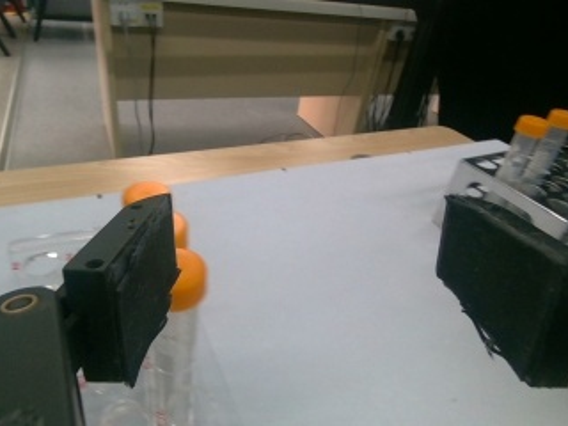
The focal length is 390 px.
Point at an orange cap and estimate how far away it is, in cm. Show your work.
Position in the image: (189, 290)
Edge pixels: (186, 307), (191, 252)
Apparent span = √((191 − 186)² + (307 − 252)²) = 55 px
Actual span ≈ 1.9 cm
Distance from the camera = focal length × actual span / apparent span = 390 × 1.9 / 55 = 13.5 cm
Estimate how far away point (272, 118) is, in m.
2.38
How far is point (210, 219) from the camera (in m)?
0.36
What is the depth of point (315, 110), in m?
2.29
